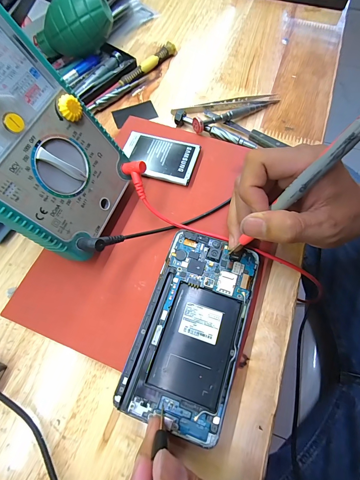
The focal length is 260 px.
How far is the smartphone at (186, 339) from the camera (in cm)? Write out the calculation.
Opposite edges: (249, 249), (186, 440)
Actual size parallel to the image plane ~ 16.0 cm
Apparent size = sqrt((249 - 186)**2 + (440 - 249)**2) = 201 px
Depth = focal length * actual size / apparent size = 260 * 16.0 / 201 = 20.7 cm
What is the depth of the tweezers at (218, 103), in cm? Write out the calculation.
Opposite edges: (170, 112), (278, 97)
Actual size parallel to the image plane ~ 13.1 cm
Apparent size = sqrt((278 - 170)**2 + (112 - 97)**2) = 109 px
Depth = focal length * actual size / apparent size = 260 * 13.1 / 109 = 31.2 cm
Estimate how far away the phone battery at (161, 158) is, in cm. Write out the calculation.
Opposite edges: (122, 149), (195, 166)
Actual size parallel to the image plane ~ 7.9 cm
Apparent size = sqrt((195 - 122)**2 + (166 - 149)**2) = 75 px
Depth = focal length * actual size / apparent size = 260 * 7.9 / 75 = 27.4 cm
